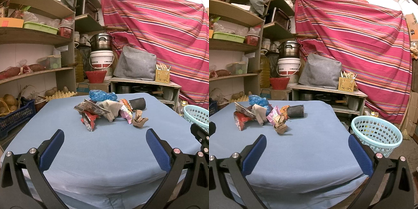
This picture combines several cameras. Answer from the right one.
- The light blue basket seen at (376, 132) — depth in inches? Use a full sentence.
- In this image, the depth of the light blue basket seen at (376, 132) is roughly 17.7 inches.
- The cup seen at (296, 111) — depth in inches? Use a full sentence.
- In this image, the depth of the cup seen at (296, 111) is roughly 17.3 inches.
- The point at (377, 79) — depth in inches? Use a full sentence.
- In this image, the depth of the point at (377, 79) is roughly 43.0 inches.
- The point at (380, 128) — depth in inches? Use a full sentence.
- In this image, the depth of the point at (380, 128) is roughly 16.9 inches.
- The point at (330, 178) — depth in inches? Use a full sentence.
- In this image, the depth of the point at (330, 178) is roughly 7.0 inches.
